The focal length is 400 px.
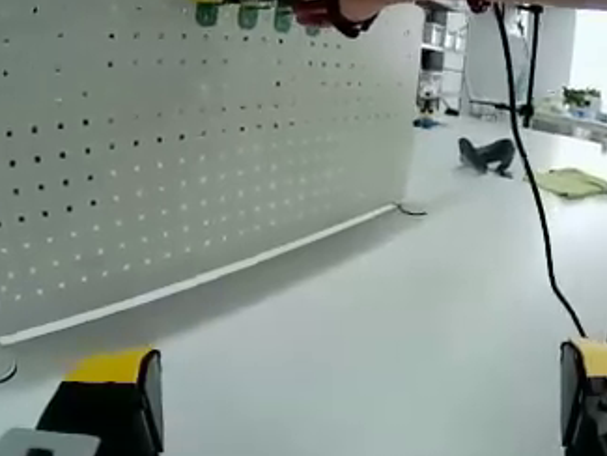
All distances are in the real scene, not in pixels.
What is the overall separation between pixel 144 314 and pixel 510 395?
1.227 feet

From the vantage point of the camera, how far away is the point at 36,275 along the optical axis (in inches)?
12.83

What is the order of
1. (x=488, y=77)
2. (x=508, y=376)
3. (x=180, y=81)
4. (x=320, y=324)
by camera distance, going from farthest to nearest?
(x=488, y=77) > (x=320, y=324) > (x=180, y=81) > (x=508, y=376)

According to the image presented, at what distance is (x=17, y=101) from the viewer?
0.263 metres

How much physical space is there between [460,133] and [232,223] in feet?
4.373

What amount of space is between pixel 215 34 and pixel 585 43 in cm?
582.4

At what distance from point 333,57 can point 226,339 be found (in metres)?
0.376

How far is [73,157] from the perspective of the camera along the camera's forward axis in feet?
1.048

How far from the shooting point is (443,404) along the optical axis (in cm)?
30.3

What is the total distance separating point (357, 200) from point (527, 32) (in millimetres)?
2162

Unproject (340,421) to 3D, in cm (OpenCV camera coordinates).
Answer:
(2.5, 15.8, 29.3)

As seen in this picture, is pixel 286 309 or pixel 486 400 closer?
pixel 486 400

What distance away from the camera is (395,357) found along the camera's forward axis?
362 millimetres

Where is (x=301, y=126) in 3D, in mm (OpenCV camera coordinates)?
(-4, -131, 501)

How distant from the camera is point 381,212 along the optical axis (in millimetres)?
702

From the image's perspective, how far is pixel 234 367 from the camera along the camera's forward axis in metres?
0.348

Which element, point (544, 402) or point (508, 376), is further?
point (508, 376)

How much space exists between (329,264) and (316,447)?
11.33 inches

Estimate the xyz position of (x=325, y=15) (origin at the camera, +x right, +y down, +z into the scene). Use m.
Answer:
(0.015, -0.166, 0.280)

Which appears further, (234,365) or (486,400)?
(234,365)

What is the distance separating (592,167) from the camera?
3.586 feet

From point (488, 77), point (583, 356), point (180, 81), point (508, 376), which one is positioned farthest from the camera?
point (488, 77)

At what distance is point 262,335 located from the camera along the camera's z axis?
1.285 feet
